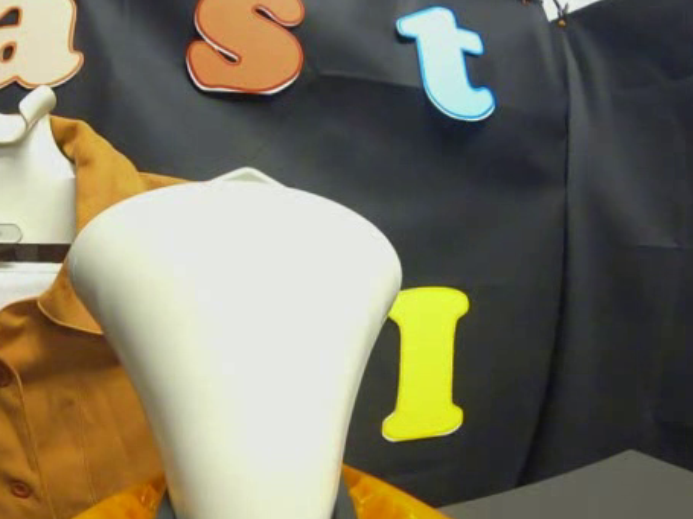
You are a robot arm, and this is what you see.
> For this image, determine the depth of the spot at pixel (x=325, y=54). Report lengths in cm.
81.0 centimetres from the camera.
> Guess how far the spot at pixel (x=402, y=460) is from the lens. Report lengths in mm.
I'd estimate 840 millimetres.
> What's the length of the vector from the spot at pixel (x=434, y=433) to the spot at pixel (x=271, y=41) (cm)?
They're about 85.1 centimetres apart.
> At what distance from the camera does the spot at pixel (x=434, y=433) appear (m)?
Roughly 0.872 metres.
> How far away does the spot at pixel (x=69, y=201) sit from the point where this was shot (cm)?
Somewhere near 31.0 centimetres.
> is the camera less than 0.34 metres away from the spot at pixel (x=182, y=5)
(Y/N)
N
